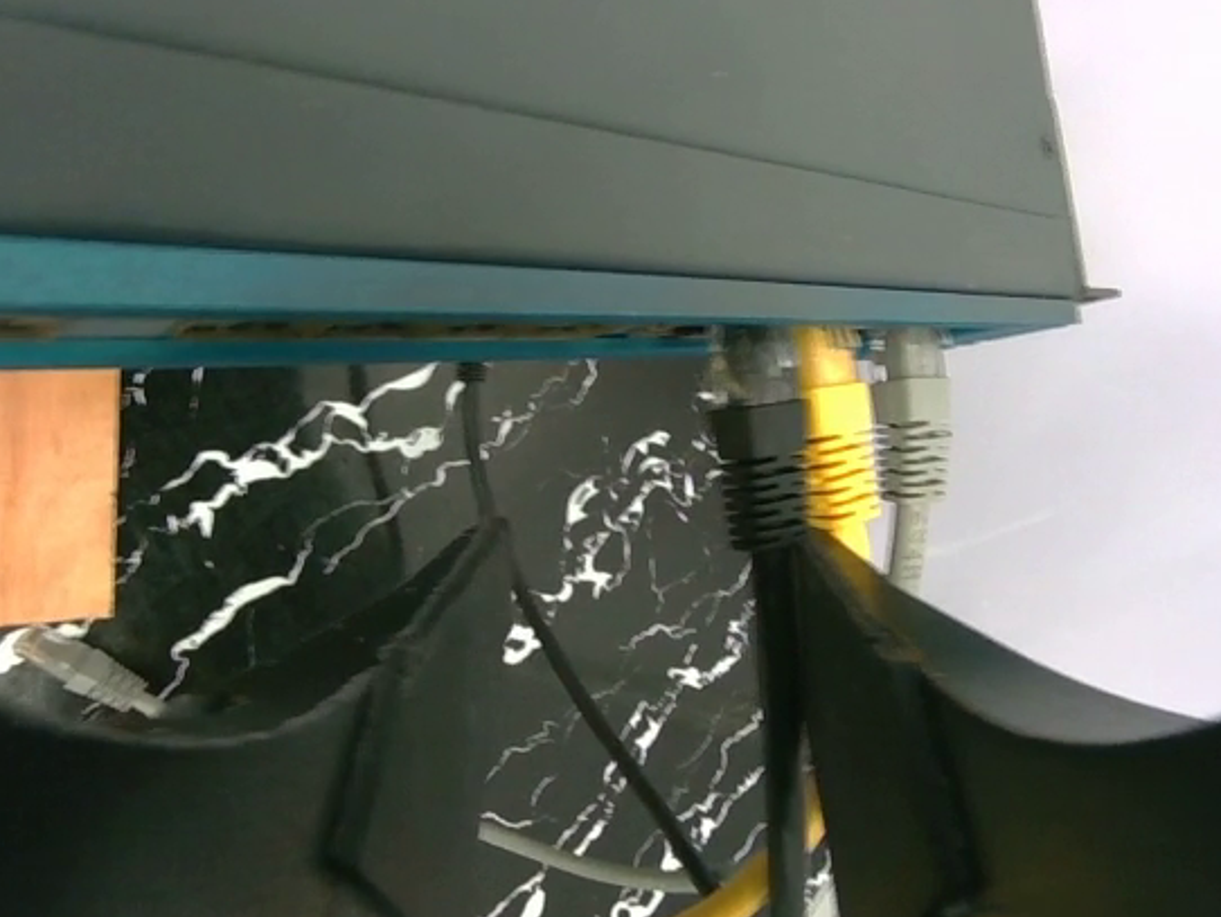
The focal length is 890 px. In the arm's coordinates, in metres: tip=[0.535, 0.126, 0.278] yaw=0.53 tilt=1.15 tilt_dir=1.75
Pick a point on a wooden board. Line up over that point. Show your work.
Wooden board: pixel (21, 438)
Where the gripper would land: (647, 539)
Gap right in the picture ≈ -0.084 m
Gap up in the picture ≈ 0.040 m
Picture right, in the arm's axes = (cos(yaw), sin(yaw)) = (cos(0.53), sin(0.53)) = (0.863, 0.506)
Picture up, in the arm's axes = (-sin(yaw), cos(yaw)) = (-0.506, 0.863)
Move = gap right * picture right + gap up * picture up = -0.084 * (0.863, 0.506) + 0.040 * (-0.506, 0.863) = (-0.093, -0.008) m
Target = tip + move = (0.535, 0.126) + (-0.093, -0.008) = (0.442, 0.118) m
Distance to move = sqrt((-0.093)^2 + (-0.008)^2) = 0.093 m
Already lined up (within 0.02 m)? 0.093 >= 0.02, so no
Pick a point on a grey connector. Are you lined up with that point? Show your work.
Grey connector: pixel (91, 674)
Where the gripper would land: (647, 539)
Gap right in the picture ≈ -0.055 m
Gap up in the picture ≈ -0.043 m
Picture right, in the arm's axes = (cos(yaw), sin(yaw)) = (cos(0.53), sin(0.53)) = (0.863, 0.506)
Picture up, in the arm's axes = (-sin(yaw), cos(yaw)) = (-0.506, 0.863)
Move = gap right * picture right + gap up * picture up = -0.055 * (0.863, 0.506) + (-0.043) * (-0.506, 0.863) = (-0.026, -0.065) m
Target = tip + move = (0.535, 0.126) + (-0.026, -0.065) = (0.509, 0.061) m
Distance to move = sqrt((-0.026)^2 + (-0.065)^2) = 0.070 m
Lined up (within 0.02 m)? 0.070 >= 0.02, so no
